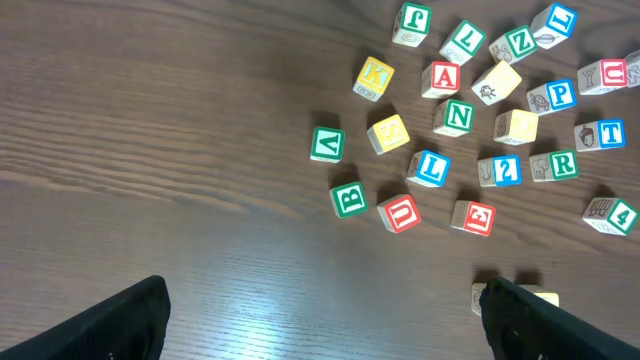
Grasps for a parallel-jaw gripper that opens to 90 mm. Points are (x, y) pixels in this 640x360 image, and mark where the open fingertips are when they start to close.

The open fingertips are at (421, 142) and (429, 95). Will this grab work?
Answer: No

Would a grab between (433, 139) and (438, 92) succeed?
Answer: No

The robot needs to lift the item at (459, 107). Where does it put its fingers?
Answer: [[420, 116], [475, 131]]

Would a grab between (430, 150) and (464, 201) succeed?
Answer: No

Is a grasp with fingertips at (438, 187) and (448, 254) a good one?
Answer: No

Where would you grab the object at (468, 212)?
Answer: [[462, 184], [472, 250]]

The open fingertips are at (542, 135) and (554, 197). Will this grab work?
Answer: Yes

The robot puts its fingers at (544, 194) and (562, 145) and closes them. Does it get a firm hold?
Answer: Yes

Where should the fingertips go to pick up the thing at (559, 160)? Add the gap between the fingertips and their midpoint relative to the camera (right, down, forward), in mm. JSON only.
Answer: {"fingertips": [[545, 190], [547, 144]], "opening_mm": 53, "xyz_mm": [252, -15, 363]}

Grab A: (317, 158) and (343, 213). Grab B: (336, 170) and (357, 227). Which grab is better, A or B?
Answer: B

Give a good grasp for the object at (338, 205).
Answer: [[322, 206], [370, 192]]

